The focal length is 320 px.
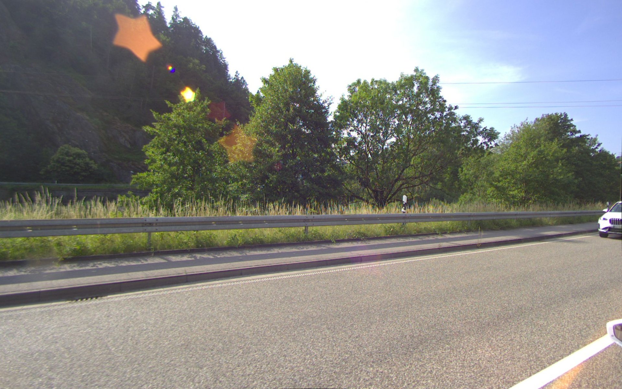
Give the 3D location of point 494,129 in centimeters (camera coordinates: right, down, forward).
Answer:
(1322, -475, 2324)

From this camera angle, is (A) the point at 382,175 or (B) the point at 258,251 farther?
(A) the point at 382,175

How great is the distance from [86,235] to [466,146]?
22768mm

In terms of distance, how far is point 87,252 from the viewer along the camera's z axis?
6.35 metres

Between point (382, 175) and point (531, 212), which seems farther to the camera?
point (382, 175)

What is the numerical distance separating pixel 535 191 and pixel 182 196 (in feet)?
96.6

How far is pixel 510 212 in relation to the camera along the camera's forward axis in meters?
15.4

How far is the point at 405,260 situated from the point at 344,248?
62.7 inches

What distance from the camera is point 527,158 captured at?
2770 centimetres

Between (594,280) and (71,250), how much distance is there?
9.92 metres

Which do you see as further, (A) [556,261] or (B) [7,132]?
(B) [7,132]

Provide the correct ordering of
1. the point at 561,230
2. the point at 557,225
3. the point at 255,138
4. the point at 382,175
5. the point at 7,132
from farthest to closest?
the point at 7,132 > the point at 382,175 > the point at 255,138 > the point at 557,225 > the point at 561,230

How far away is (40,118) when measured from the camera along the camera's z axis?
7195 centimetres

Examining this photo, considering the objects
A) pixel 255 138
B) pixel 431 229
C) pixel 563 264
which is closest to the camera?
pixel 563 264

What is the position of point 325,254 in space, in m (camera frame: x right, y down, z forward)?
(0.28, 1.30, 7.44)

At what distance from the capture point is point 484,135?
75.8 feet

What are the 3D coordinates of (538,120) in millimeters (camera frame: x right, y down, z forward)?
(29257, -9475, 41401)

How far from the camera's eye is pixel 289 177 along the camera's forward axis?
18.0 m

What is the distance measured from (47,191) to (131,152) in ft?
76.7

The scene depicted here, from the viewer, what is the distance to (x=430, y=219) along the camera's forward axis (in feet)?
40.7

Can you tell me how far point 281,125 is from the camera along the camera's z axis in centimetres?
1989

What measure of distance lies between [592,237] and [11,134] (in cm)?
8988

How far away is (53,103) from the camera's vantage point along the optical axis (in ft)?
240
